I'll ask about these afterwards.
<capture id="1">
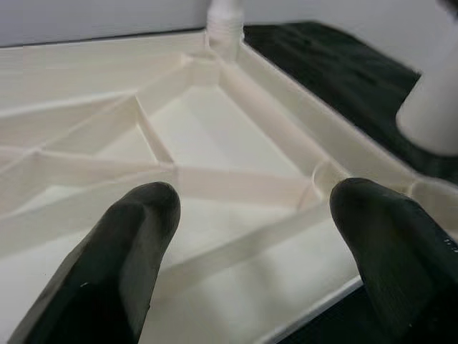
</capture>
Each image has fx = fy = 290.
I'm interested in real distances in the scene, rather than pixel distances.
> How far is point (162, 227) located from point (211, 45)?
27.4 centimetres
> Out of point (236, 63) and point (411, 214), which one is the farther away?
point (236, 63)
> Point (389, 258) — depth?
7.2 centimetres
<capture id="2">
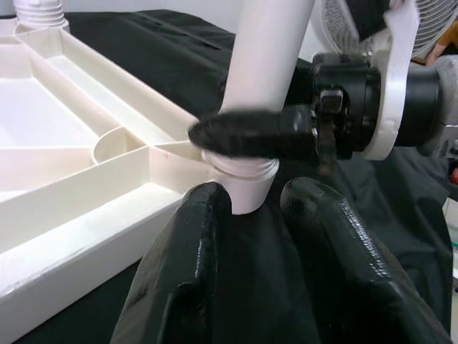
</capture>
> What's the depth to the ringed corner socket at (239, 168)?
18.1 centimetres
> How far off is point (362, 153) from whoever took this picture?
16.8 centimetres
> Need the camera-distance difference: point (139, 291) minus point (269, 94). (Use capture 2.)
-9.6 centimetres
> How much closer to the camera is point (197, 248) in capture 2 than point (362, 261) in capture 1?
2.0 centimetres
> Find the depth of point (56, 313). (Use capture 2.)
15.0 centimetres
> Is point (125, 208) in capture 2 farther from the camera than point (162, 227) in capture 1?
yes
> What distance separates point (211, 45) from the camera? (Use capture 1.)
31.2 centimetres
